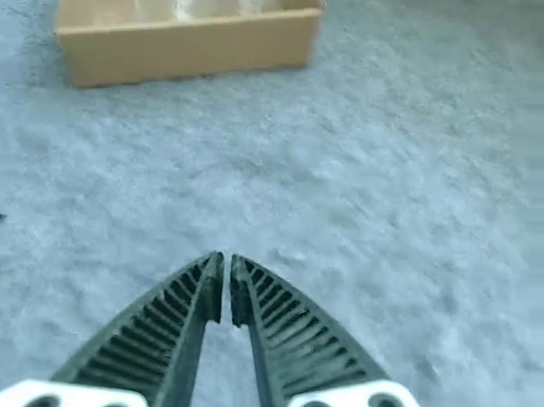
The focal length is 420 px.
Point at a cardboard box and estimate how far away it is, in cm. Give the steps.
Pixel: (189, 47)
Edges: (54, 22), (318, 22)
Apparent size = 318 - 54 = 264 px
Physical size ≈ 15.1 cm
Distance = focal length × physical size / apparent size = 420 × 15.1 / 264 = 24.0 cm
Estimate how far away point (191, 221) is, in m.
0.209
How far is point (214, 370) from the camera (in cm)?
16.9
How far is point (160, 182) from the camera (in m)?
0.222
